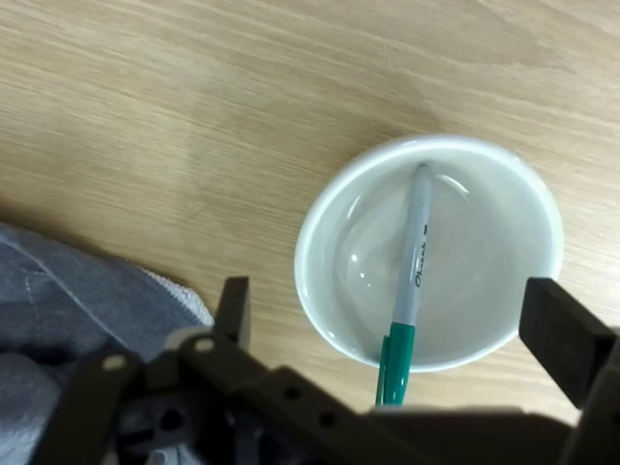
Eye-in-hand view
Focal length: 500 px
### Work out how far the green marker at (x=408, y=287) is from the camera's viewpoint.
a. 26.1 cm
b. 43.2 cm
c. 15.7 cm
a. 26.1 cm

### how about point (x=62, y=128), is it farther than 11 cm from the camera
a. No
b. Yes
b. Yes

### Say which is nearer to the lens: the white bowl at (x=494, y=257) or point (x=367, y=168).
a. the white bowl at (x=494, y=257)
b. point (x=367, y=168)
b. point (x=367, y=168)

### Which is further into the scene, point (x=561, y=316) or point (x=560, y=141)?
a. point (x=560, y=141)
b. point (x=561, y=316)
a. point (x=560, y=141)

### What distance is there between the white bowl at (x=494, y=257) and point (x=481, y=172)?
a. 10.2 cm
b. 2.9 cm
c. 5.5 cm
c. 5.5 cm

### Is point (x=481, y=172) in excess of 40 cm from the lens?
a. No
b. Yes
a. No

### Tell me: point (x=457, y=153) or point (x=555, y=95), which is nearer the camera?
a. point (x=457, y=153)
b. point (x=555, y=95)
a. point (x=457, y=153)

